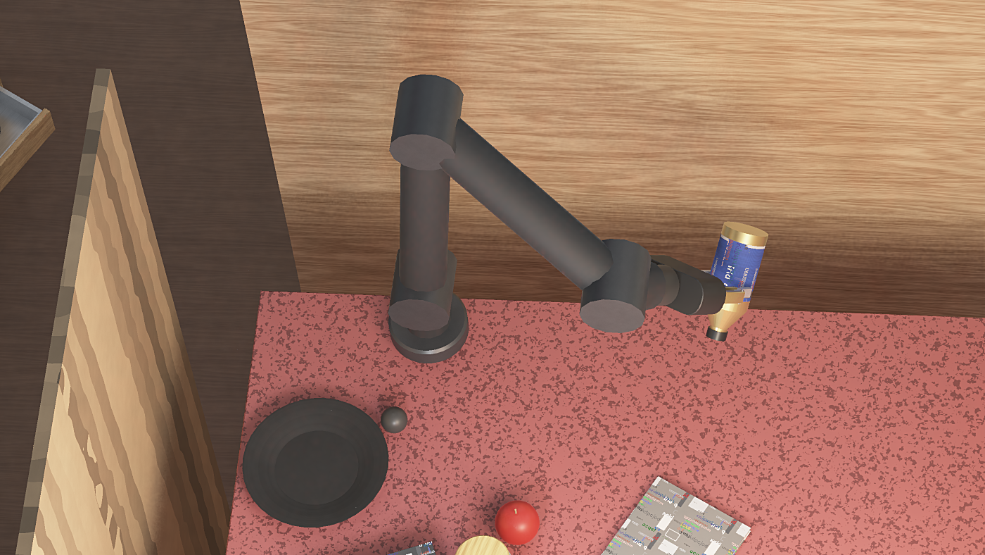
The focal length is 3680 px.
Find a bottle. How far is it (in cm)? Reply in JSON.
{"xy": [735, 271], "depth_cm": 524.7}
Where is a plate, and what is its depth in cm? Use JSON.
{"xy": [315, 463], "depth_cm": 538.7}
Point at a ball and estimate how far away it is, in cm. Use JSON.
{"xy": [394, 420], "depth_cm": 537.8}
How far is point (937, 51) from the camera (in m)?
5.297
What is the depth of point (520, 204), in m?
5.009
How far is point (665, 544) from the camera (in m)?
5.273
